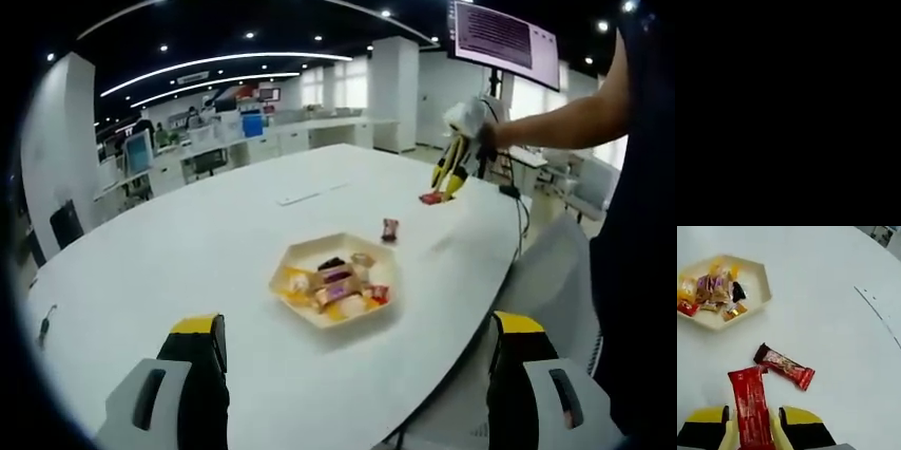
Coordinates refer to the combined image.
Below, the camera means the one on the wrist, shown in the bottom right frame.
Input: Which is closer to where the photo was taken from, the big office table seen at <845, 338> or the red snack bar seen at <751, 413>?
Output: Looks like the red snack bar.
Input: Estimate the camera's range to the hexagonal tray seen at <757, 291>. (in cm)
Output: That's 33.4 cm.
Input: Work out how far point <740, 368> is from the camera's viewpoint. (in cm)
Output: I'd say 24.7 cm.
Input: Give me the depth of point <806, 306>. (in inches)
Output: About 13.8 in from the camera.
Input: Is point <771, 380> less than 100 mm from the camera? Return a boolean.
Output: false
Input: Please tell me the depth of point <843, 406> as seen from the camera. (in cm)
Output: 25.1 cm, roughly.
